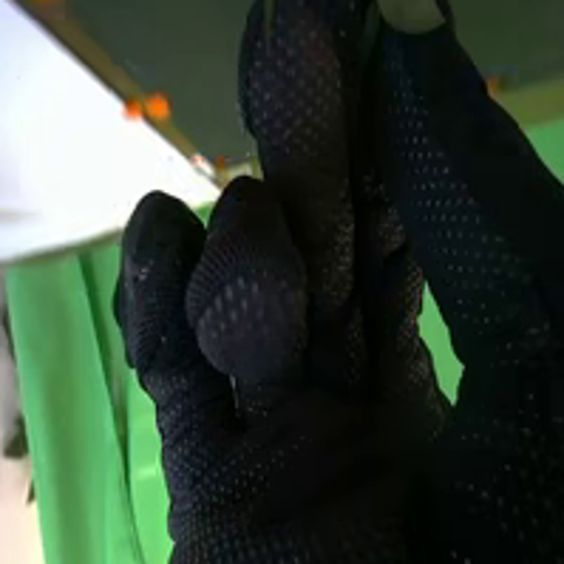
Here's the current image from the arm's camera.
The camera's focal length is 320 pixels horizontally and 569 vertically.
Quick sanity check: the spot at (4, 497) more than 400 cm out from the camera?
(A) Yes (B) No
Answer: (B) No
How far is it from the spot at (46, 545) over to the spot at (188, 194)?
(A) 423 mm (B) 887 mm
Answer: (B) 887 mm
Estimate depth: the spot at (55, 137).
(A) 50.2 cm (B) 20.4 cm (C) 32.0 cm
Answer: (B) 20.4 cm
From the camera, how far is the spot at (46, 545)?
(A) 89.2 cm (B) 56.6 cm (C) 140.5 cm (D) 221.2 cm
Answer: (A) 89.2 cm
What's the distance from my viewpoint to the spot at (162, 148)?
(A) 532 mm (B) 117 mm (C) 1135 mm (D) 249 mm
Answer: (D) 249 mm
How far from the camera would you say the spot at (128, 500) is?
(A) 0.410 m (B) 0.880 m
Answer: (B) 0.880 m
